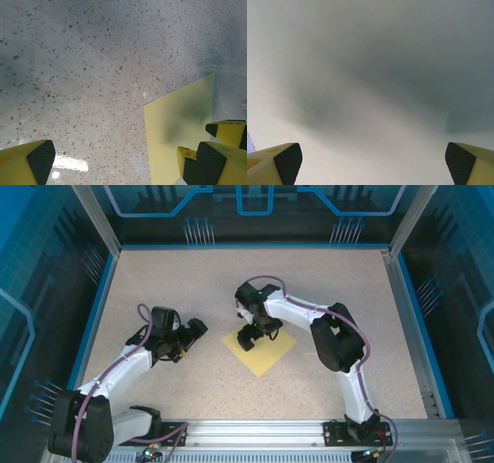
The blurred pale sheet @ x=370, y=115 sits 102 millimeters from the camera.
The surface at x=371, y=58 sits 88 millimeters from the camera.
The surface at x=314, y=172 sits 125 millimeters from the camera.
The surface at x=433, y=51 sits 85 millimeters from the camera.
